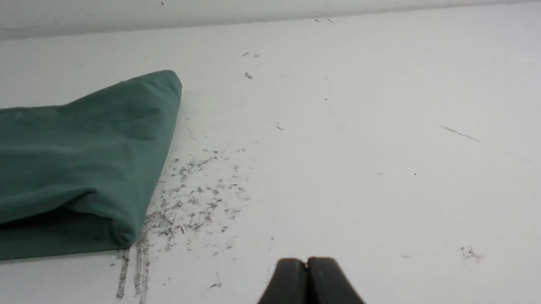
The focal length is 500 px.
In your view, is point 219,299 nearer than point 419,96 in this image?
Yes

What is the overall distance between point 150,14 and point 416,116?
16.87 inches

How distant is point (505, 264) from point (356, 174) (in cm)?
13.0

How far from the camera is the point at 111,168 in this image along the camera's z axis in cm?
35.7

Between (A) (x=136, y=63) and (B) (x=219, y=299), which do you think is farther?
(A) (x=136, y=63)

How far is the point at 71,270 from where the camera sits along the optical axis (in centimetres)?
32.8

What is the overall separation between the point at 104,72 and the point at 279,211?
1.106 feet

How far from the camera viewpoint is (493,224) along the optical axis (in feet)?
1.100

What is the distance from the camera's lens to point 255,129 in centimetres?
46.5

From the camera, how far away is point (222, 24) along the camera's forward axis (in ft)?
2.401

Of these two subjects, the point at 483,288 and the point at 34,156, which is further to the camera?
the point at 34,156

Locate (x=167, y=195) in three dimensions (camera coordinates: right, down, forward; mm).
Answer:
(-79, 33, 387)

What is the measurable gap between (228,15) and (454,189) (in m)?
0.464

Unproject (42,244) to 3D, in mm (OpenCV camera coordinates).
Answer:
(-153, 62, 342)

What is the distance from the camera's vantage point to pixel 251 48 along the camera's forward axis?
643 millimetres

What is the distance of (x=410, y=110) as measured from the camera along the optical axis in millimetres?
478

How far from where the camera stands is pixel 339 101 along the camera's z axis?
0.501 metres

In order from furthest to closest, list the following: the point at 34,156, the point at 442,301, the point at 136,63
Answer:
the point at 136,63, the point at 34,156, the point at 442,301

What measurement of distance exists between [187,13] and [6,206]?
17.89 inches

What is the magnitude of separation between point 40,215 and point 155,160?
89 mm

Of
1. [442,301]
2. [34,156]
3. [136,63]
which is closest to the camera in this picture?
[442,301]

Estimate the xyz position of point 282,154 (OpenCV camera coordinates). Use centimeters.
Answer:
(1.0, 0.2, 42.4)

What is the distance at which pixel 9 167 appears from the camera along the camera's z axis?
0.376m
